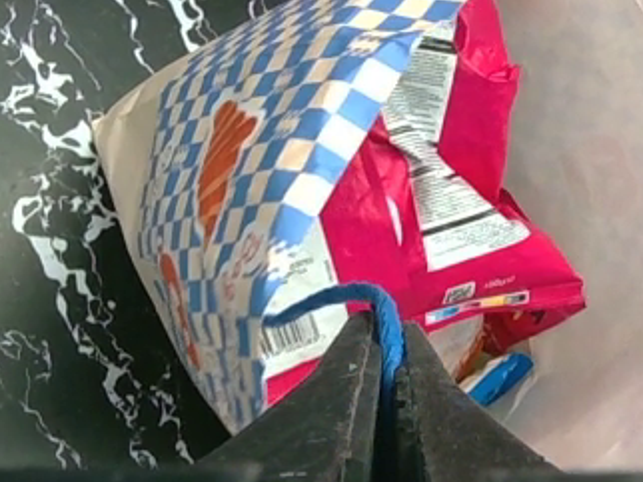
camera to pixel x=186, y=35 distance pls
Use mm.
506
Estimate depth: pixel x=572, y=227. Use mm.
459
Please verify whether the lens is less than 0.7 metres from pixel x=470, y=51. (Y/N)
Y.
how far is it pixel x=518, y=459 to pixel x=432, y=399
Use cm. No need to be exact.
2
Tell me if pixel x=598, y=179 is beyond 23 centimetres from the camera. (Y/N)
Y.
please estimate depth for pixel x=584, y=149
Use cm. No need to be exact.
45
